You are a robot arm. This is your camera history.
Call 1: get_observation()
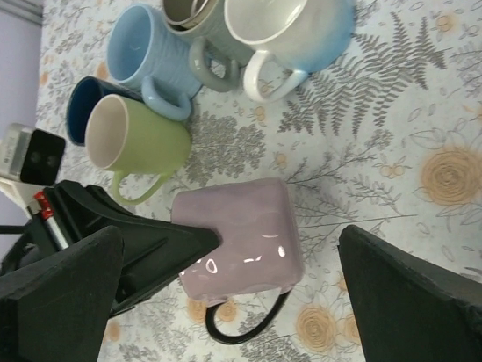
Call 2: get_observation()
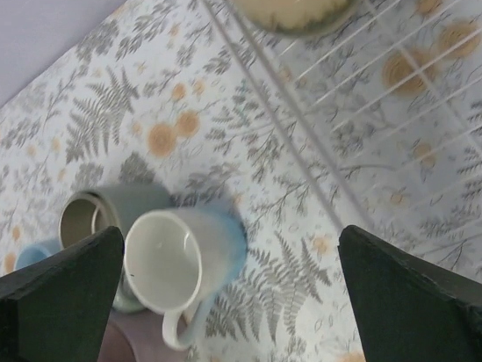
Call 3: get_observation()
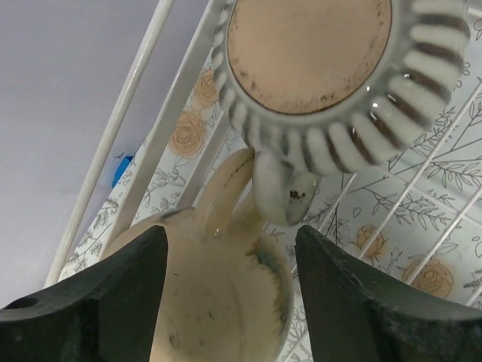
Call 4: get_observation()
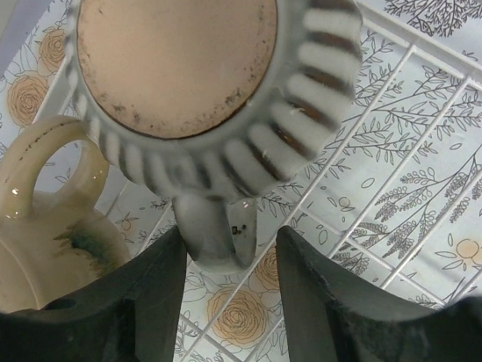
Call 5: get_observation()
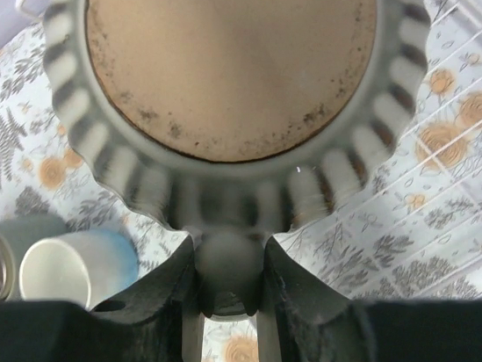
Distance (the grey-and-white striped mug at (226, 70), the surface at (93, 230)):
0.366 m.
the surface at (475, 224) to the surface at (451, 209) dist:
0.023 m.
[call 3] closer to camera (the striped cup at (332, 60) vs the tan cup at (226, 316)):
The striped cup.
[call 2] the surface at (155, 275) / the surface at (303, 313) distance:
0.145 m.
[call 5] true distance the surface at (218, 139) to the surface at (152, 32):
0.031 m.
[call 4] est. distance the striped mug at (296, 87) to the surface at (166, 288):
0.064 m.
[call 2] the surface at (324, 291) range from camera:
0.346 m.
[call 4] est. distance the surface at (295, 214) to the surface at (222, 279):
0.062 m.
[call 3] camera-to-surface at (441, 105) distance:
0.127 m.
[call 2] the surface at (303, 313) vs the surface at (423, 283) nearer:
The surface at (423, 283).
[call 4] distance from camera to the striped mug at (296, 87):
0.095 m.
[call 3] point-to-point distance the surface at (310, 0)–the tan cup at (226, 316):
0.122 m.
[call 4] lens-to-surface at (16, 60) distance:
0.261 m.
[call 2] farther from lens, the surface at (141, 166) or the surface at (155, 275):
The surface at (141, 166).
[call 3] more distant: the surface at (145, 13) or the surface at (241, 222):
The surface at (145, 13).
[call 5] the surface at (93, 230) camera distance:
0.412 m.
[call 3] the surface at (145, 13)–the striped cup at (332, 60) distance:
0.175 m.
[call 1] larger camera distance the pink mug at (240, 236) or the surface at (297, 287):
The surface at (297, 287).
